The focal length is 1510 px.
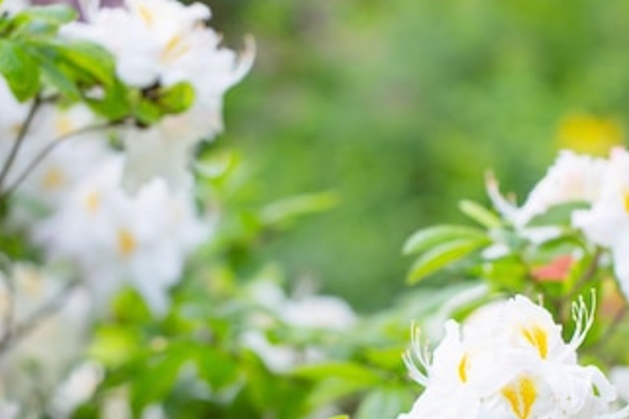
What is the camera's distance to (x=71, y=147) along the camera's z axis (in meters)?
1.83

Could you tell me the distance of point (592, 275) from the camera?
52.1 inches

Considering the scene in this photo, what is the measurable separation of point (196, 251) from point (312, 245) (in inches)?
76.9

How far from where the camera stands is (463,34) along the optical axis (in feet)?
15.5

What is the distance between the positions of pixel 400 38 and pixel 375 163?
525 millimetres

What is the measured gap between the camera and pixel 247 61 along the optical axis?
1404 millimetres

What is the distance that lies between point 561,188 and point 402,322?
36cm

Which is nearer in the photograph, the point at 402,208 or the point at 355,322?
the point at 355,322

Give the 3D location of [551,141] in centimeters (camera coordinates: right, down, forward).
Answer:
(65, -19, 417)

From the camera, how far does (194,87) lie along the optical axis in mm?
1345

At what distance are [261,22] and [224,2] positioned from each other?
0.71 m

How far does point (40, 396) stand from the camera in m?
2.04

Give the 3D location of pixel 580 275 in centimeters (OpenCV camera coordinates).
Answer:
(24, 6, 134)

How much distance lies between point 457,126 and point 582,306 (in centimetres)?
359

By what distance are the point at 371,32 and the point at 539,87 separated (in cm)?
69

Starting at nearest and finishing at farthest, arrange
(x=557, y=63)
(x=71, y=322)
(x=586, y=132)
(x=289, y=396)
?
1. (x=289, y=396)
2. (x=71, y=322)
3. (x=586, y=132)
4. (x=557, y=63)

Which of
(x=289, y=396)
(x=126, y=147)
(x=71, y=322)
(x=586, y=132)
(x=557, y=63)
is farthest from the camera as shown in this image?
(x=557, y=63)

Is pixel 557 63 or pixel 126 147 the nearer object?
pixel 126 147

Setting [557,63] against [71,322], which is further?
[557,63]

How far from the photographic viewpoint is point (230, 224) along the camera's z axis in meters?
2.16

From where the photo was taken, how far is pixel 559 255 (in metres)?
1.33

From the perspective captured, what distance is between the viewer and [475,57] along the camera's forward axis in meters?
4.82

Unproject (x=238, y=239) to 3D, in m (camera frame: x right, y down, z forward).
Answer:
(-0.11, 0.04, 2.17)
